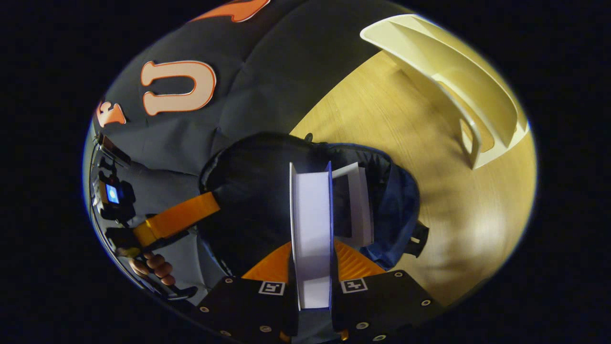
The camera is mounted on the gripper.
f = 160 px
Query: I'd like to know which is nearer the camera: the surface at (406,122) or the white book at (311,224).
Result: The white book at (311,224).
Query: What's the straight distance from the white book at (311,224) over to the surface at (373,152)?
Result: 23.2 cm.
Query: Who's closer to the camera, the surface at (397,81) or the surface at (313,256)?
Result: The surface at (313,256).
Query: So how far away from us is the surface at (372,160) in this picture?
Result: 28.6 cm.
